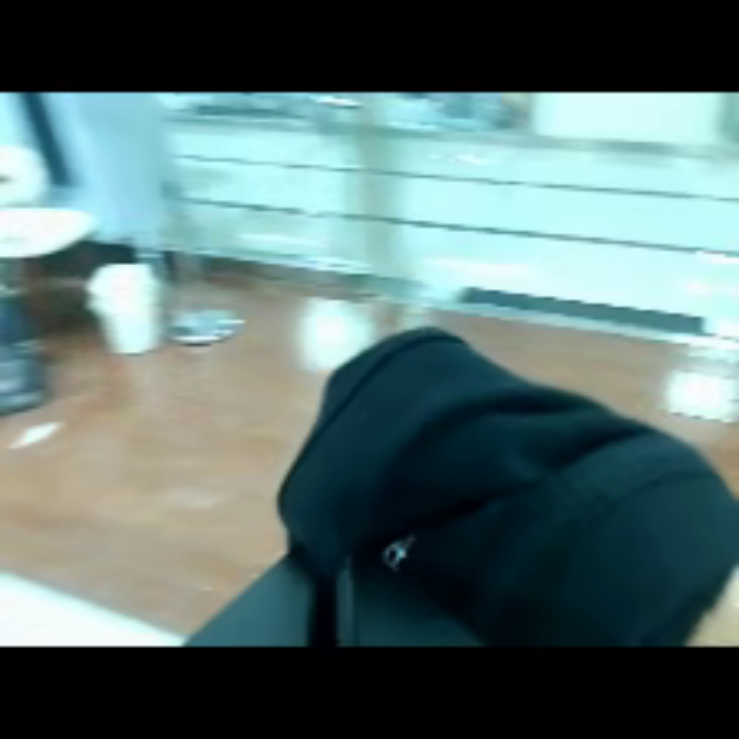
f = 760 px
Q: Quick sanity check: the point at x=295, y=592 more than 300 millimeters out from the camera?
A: No.
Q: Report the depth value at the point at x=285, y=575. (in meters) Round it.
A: The depth is 0.17 meters.
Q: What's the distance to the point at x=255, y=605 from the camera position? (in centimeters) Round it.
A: It's 15 centimeters away.
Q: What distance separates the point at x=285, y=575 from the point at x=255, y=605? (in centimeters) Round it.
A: approx 2 centimeters
